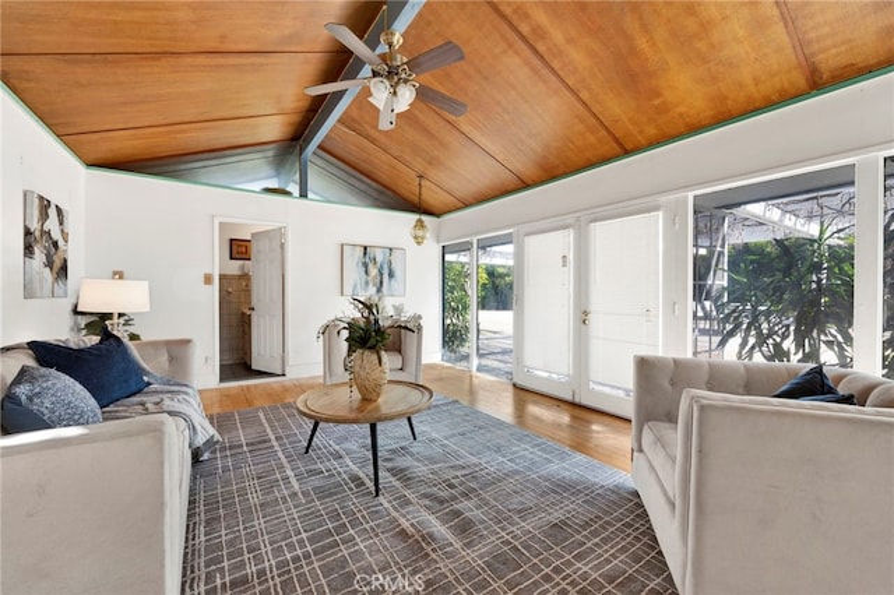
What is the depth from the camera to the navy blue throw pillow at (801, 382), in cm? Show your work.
Edge pixels: (773, 396), (836, 388)
True span across the view: about 25.6 cm
Span in the image = sqrt((836 - 773)^2 + (396 - 388)^2) = 64 px
Focal length: about 360 px
Distance = focal length * true span / span in the image = 360 * 25.6 / 64 = 144.0 cm
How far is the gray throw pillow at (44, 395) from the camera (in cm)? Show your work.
Edge pixels: (0, 423), (101, 410)
True span across the view: about 39.4 cm
Span in the image = sqrt((101 - 0)^2 + (423 - 410)^2) = 102 px
Distance = focal length * true span / span in the image = 360 * 39.4 / 102 = 139.1 cm
